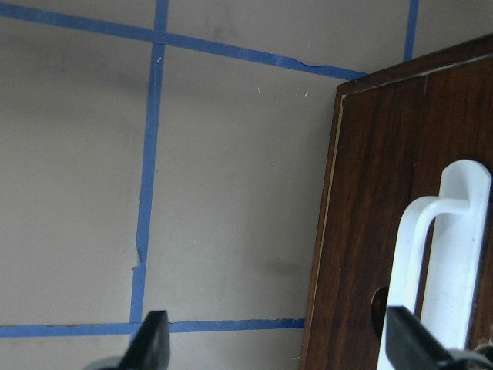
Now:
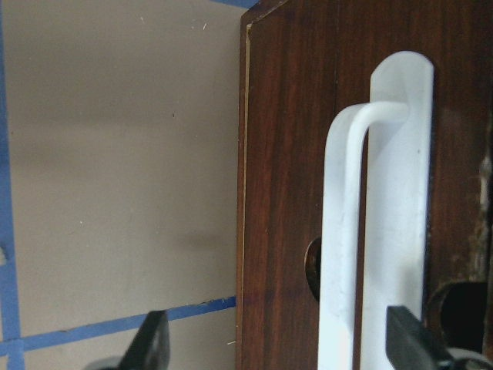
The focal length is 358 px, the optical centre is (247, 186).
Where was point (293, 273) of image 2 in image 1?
[359, 310]
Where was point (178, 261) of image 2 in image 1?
[261, 282]
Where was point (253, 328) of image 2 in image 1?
[317, 349]
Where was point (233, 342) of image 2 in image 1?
[298, 358]
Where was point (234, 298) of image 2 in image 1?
[303, 321]
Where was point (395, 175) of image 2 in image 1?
[453, 253]
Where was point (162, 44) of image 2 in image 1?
[271, 107]
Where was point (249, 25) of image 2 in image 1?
[343, 96]
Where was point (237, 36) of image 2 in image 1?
[332, 101]
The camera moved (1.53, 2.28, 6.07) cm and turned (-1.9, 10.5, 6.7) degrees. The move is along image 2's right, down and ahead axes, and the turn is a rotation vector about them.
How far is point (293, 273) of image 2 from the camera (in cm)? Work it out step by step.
Same point in image 1: (359, 310)
Lens distortion: small
With the camera's turn undone = (359, 310) rotated by (1.9, -10.5, -6.7) degrees = (302, 283)
Parallax in y = 283 - 273 = 10 px
Pixels from centre = 283 - 186 = 97 px
Depth = (focal length * move down - pixels from centre * move ahead) / parallax = (358 * 2.28 - 97 * 6.07) / 10 = (816.24 - 588.79) / 10 = 227.45 / 10 = 22.7 cm
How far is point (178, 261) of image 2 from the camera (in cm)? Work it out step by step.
Same point in image 1: (261, 282)
Lens distortion: small
With the camera's turn undone = (261, 282) rotated by (1.9, -10.5, -6.7) degrees = (206, 272)
Parallax in x = 206 - 178 = 28 px
Pixels from centre = 206 - 247 = -41 px
Depth = (focal length * move right - pixels from centre * move ahead) / parallax = (358 * 1.53 - (-41) * 6.07) / 28 = (547.74 - (-248.87)) / 28 = 796.61 / 28 = 28.5 cm
